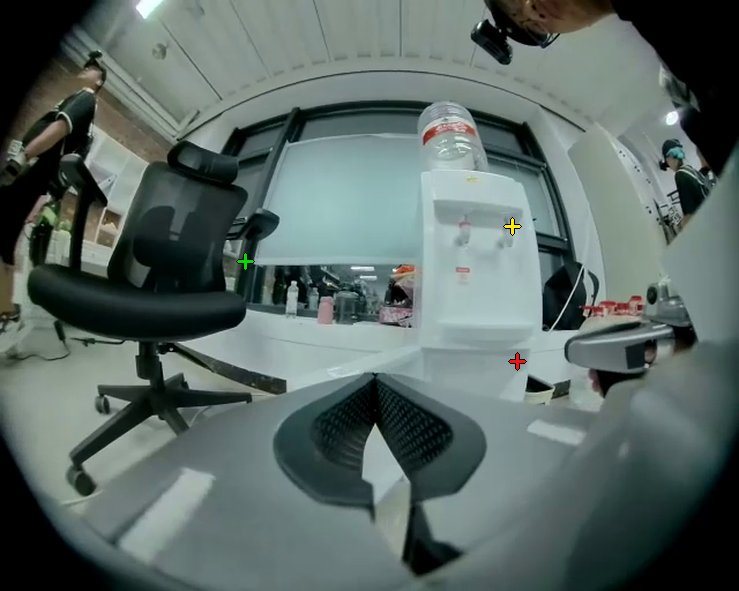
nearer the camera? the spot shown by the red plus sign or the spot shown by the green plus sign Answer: The spot shown by the red plus sign
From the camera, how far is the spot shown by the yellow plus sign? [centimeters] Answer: 36.9 cm
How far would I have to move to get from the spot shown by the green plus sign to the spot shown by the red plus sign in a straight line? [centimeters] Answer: 81.9 cm
